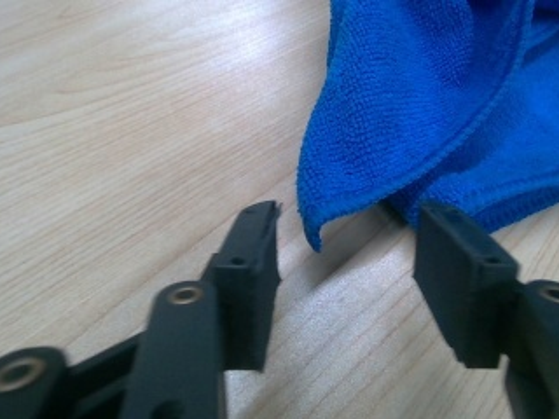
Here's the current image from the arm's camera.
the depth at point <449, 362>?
10.8 centimeters.
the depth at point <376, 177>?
10.0 centimeters.
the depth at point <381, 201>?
13.7 centimeters.
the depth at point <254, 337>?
7.5 centimeters.
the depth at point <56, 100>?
17.0 centimeters.
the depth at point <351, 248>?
12.8 centimeters.
